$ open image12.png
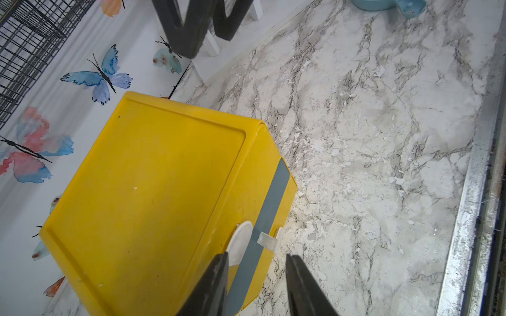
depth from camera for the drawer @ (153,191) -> The depth is 159 mm.
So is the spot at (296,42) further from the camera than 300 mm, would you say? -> yes
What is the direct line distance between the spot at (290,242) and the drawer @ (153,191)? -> Somewhere around 241 mm.
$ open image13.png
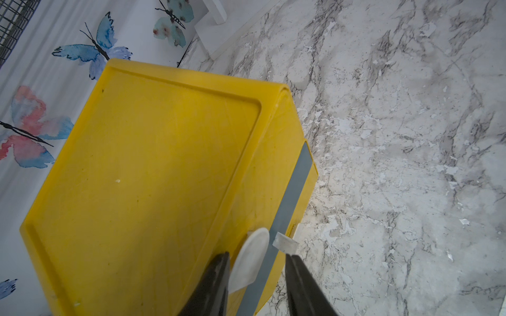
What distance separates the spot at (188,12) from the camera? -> About 517 mm from the camera.
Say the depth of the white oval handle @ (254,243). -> The camera is 106 mm from the white oval handle @ (254,243).
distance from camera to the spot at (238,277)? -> 103 mm, roughly.
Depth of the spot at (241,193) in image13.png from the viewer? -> Maybe 94 mm.
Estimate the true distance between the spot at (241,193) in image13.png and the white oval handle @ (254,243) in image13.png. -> About 33 mm, straight-line.
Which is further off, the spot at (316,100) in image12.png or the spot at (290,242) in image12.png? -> The spot at (316,100) in image12.png, by depth.
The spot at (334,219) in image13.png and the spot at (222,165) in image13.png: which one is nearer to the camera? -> The spot at (222,165) in image13.png is nearer.
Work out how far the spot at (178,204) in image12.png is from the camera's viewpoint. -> It's 145 mm away.
